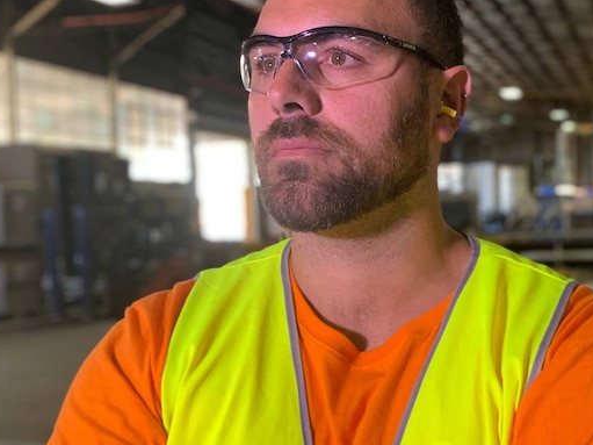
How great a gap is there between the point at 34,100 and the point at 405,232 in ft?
16.7

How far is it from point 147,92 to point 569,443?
13.0 ft

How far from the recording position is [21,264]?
756 cm

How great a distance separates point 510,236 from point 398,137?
7.50 meters

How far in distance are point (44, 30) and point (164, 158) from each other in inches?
41.2

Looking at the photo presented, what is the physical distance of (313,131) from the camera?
42.5 inches

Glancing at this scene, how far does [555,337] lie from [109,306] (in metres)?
5.25

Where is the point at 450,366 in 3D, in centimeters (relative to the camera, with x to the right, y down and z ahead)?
(21, 19, 105)

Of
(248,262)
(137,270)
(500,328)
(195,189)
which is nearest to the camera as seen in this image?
(500,328)

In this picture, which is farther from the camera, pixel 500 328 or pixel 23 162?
pixel 23 162

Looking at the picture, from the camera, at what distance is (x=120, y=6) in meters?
4.95

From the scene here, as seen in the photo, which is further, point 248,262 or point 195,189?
point 195,189

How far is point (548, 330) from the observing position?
1.05m

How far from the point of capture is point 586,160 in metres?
17.8

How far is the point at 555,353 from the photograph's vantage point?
102cm

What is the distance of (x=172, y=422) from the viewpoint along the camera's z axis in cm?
105

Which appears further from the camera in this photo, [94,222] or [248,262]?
[94,222]

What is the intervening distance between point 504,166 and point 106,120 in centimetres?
1298

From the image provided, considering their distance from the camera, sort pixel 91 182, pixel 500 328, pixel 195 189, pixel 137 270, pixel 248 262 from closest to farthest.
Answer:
pixel 500 328 < pixel 248 262 < pixel 195 189 < pixel 137 270 < pixel 91 182

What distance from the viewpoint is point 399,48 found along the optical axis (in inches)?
43.9

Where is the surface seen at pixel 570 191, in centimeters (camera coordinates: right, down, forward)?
(490, -57, 1402)

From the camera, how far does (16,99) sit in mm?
5856

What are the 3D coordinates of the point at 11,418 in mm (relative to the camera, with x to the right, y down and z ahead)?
(-1463, 1013, 4246)
